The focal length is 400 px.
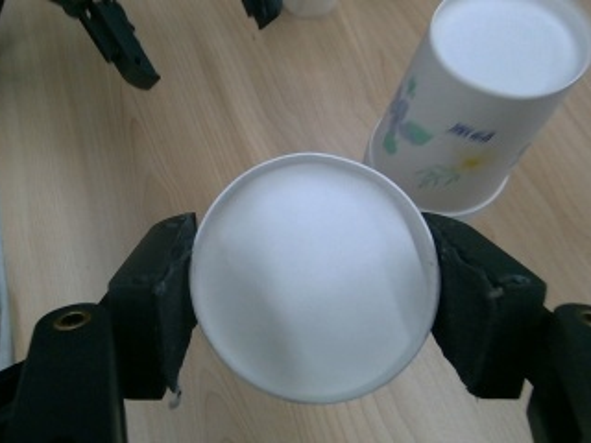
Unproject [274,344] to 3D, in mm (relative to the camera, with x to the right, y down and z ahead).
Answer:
(-4, 23, 74)

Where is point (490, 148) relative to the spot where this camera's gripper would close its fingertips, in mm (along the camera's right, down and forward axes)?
(75, -36, 51)

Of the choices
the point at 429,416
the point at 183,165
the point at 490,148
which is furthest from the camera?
the point at 183,165

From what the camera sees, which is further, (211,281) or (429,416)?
(429,416)

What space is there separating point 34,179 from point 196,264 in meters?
0.330

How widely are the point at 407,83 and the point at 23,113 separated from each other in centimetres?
35.2

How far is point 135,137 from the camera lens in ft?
1.119

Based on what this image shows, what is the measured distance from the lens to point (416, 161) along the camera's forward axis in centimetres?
17.9

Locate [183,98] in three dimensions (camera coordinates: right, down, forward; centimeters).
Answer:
(-10.0, -11.0, 35.4)

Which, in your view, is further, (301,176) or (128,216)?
(128,216)

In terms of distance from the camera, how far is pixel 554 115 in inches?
13.16

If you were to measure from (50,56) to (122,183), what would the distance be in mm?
169

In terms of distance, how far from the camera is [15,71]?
37.1 centimetres

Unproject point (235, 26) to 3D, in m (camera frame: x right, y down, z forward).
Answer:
(-0.058, -0.187, 0.380)

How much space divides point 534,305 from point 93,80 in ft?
1.318

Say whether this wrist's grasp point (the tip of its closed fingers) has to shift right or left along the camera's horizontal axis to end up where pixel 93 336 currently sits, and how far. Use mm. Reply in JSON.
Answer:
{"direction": "left", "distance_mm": 33}

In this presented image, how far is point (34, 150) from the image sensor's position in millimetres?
340

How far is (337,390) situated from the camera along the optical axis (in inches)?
2.92

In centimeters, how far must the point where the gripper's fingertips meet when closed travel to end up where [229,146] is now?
23.9

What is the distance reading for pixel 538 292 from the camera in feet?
0.222

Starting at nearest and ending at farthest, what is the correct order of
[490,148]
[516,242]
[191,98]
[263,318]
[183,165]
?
[263,318] < [490,148] < [516,242] < [183,165] < [191,98]

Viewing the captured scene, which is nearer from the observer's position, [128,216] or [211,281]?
[211,281]

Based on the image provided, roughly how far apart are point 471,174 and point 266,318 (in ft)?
0.449

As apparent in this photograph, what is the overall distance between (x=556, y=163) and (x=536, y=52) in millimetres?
204

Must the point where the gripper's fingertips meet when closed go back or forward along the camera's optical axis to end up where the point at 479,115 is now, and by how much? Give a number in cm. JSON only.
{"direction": "forward", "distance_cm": 3.9}

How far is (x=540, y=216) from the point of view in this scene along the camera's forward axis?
0.305 metres

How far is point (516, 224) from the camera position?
0.995 ft
